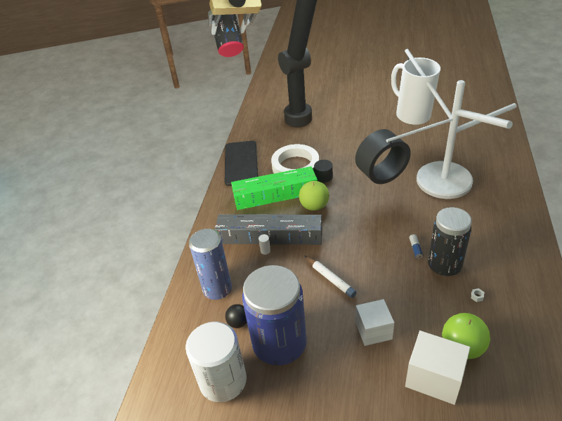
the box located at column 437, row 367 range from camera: 735 millimeters
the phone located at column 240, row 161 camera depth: 1209 millimeters
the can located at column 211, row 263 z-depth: 865 millimeters
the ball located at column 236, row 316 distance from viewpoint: 863 millimeters
